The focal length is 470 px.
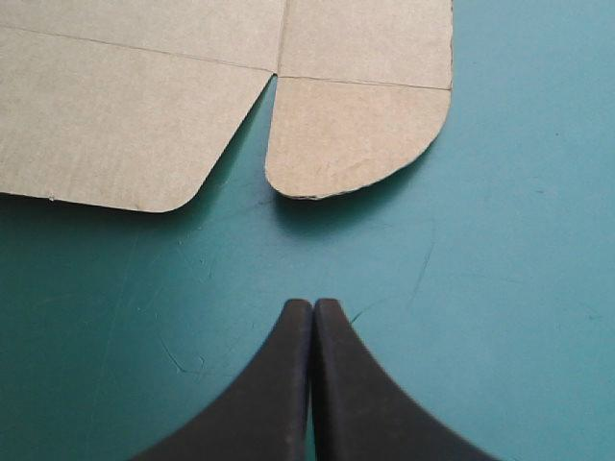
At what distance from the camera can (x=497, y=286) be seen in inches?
8.42

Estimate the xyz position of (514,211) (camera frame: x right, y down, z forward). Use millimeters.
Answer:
(99, 2, 228)

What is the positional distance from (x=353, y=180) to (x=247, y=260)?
0.208 ft

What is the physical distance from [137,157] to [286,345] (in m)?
0.175

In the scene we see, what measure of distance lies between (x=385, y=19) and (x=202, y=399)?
0.216 m

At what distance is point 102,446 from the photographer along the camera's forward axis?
0.199 m

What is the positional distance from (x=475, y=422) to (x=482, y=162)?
119 millimetres

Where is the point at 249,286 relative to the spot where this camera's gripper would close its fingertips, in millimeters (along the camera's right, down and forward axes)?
(-28, 5, 100)

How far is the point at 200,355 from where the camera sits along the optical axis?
0.694ft

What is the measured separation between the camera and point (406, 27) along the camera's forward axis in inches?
10.38

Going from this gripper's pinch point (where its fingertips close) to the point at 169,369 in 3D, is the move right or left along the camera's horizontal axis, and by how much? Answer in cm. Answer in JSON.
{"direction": "left", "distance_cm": 6.1}

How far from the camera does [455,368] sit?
202mm

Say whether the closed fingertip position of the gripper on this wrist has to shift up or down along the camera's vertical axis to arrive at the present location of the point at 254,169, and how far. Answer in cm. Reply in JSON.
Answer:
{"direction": "up", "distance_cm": 5.2}

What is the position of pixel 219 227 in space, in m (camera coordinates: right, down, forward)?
(-0.043, 0.009, 0.233)

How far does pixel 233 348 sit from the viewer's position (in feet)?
0.696

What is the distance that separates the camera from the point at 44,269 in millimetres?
227

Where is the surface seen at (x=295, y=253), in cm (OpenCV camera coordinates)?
(-0.5, 2.2, 22.7)

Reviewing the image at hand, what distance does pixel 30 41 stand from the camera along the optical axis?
0.269 metres

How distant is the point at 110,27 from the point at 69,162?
8.7 centimetres

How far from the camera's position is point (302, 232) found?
231mm

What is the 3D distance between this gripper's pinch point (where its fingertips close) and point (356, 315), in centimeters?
9.7

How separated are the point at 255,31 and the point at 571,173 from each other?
0.602ft
